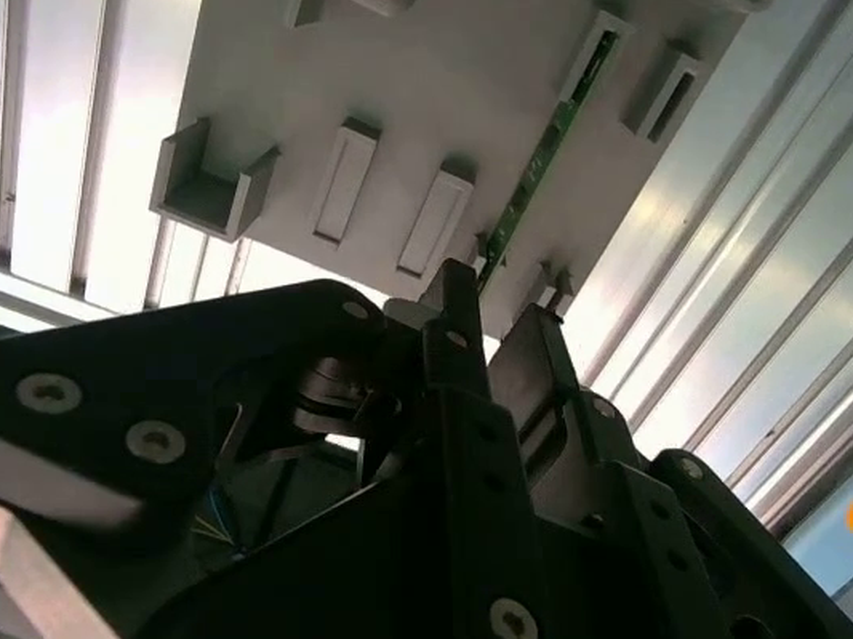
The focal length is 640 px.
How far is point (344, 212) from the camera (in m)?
0.30
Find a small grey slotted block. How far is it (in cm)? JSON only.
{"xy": [194, 197], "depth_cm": 28.3}
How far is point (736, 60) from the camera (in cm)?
26.9
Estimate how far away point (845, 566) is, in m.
0.38
